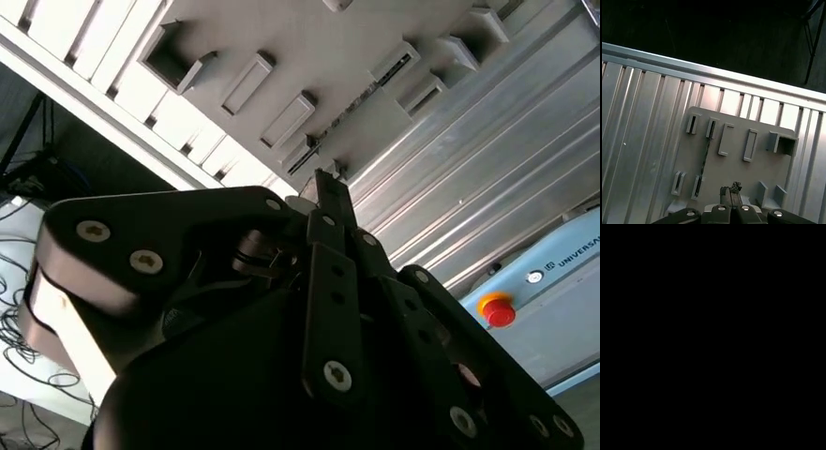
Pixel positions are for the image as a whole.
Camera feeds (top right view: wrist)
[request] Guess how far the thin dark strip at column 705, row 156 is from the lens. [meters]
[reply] about 0.335 meters
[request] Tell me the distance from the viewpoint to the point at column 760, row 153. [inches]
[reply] about 13.6 inches
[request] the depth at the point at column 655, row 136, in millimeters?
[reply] about 354 millimeters
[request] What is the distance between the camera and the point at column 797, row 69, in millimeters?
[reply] about 1194 millimeters
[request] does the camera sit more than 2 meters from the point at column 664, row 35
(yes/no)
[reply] no
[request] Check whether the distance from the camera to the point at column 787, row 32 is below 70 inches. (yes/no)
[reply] yes
